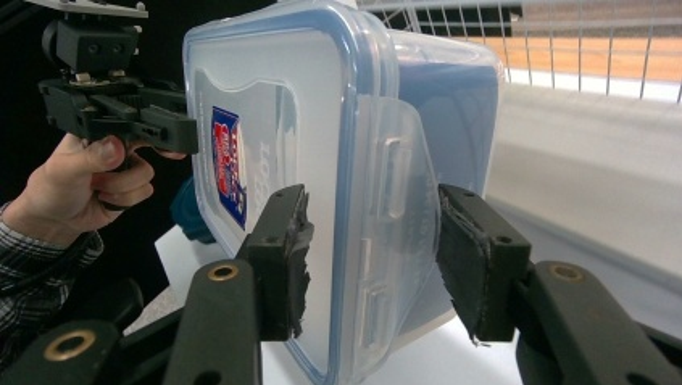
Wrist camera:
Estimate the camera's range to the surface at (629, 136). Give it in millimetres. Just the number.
302
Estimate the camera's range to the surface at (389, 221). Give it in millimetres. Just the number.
94
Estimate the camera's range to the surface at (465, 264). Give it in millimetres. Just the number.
83
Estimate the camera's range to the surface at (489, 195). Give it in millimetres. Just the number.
325
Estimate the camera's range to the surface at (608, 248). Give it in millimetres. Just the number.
246
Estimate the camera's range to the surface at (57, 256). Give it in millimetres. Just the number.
327
